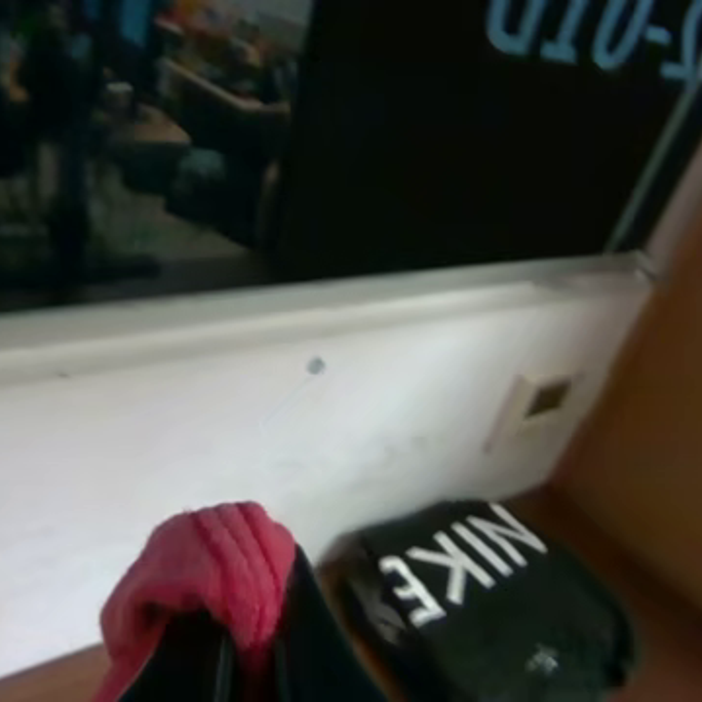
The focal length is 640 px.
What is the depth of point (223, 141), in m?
0.493
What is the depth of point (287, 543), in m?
0.090
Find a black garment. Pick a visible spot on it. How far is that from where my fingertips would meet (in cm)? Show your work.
Where the fingertips would meet: at (254, 576), depth ≈ 9.5 cm
Black garment: at (496, 623), depth ≈ 69.7 cm
Forward = object depth - fingertip depth = 69.7 - 9.5 = 60.2 cm
Right of the fingertips ≈ 26.1 cm
Down from the fingertips ≈ 26.6 cm
Total distance = sqrt(forward^2 + right^2 + down^2) = sqrt(60.2^2 + 26.1^2 + 26.6^2) = 70.8 cm
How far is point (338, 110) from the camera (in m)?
0.525
